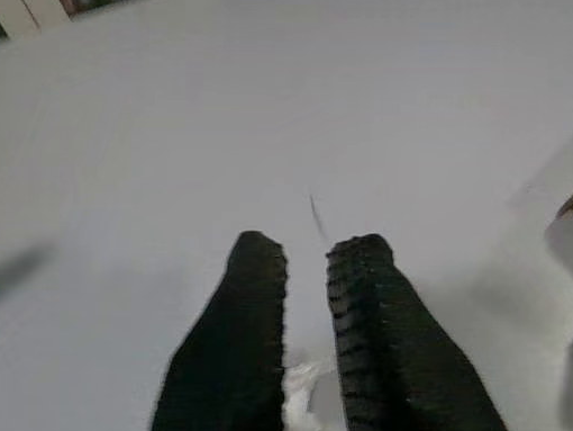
point (62,322) z-depth: 0.217 m
depth to point (163,305): 0.213 m
front-most of point (379,183), point (561,393): point (561,393)
point (534,125) distance to camera: 0.258 m
point (351,35) depth from viewpoint: 0.373 m
point (7,307) distance from viewpoint: 0.230 m
